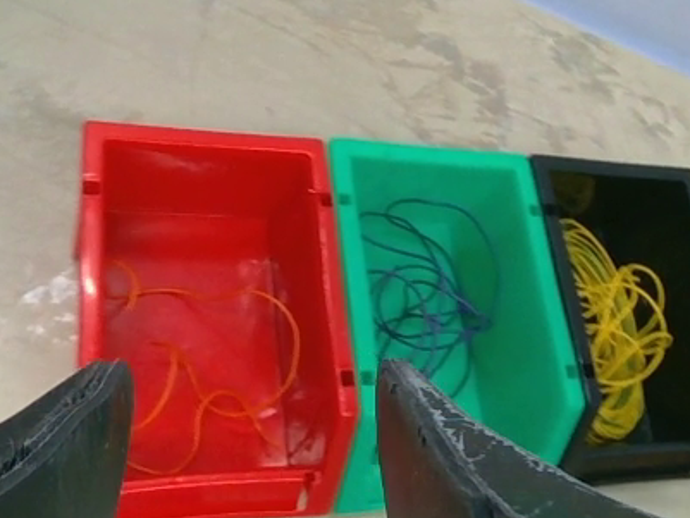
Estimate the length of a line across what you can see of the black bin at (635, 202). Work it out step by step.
True span ≈ 18.1 cm
Edge pixels: (634, 166), (666, 477)
Span in the image = √((666 − 634)² + (477 − 166)²) = 313 px
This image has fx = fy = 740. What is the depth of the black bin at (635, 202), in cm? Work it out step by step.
Depth = focal length × true span / span in the image = 740 × 18.1 / 313 = 42.8 cm
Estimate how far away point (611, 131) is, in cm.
55.7
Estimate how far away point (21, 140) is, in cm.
41.1
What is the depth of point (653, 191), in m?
0.455
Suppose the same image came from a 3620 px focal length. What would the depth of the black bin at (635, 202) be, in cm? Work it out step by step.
Depth = focal length × true span / span in the image = 3620 × 18.1 / 313 = 209.3 cm
